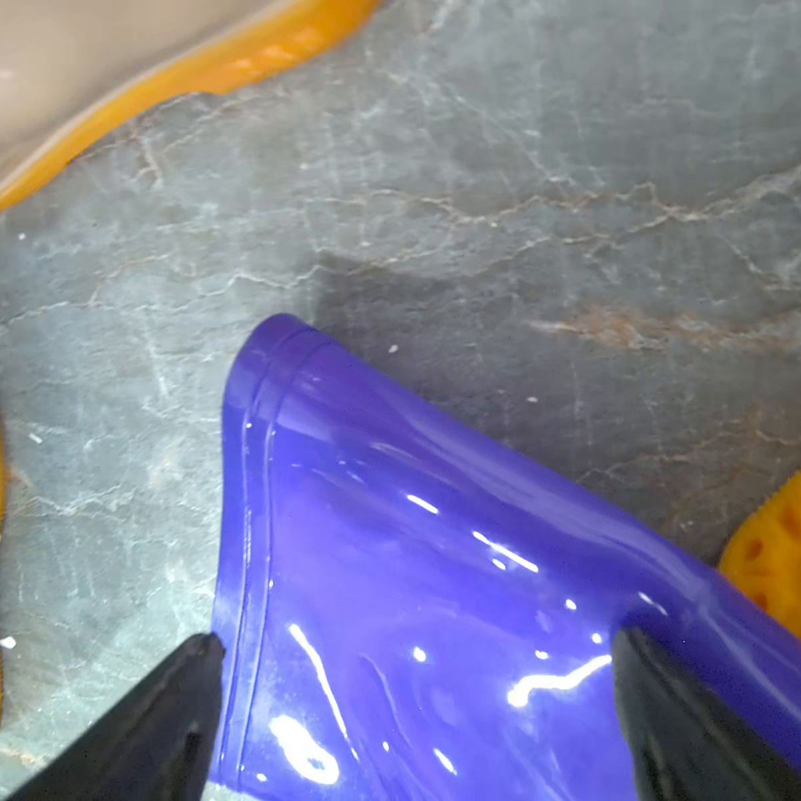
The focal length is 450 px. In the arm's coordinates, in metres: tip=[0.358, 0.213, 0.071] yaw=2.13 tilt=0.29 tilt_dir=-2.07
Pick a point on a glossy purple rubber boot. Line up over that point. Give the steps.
Glossy purple rubber boot: at (434, 582)
Going straight down, the gripper lands at: (436, 574)
Error right in the image ≈ -0.001 m
Error up in the image ≈ -0.003 m
Image right, in the arm's axes = (cos(yaw), sin(yaw)) = (cos(2.13), sin(2.13)) = (-0.531, 0.848)
Image up, in the arm's axes = (-sin(yaw), cos(yaw)) = (-0.848, -0.531)
Move = error right · image right + error up · image up = -0.001 · (-0.531, 0.848) + (-0.003) · (-0.848, -0.531) = (0.003, 0.001) m
Target = tip + move = (0.358, 0.213) + (0.003, 0.001) = (0.361, 0.214) m
Distance to move = √(0.003² + 0.001²) = 0.003 m
Lined up to begin with (within 0.02 m)? 0.003 < 0.02, so yes
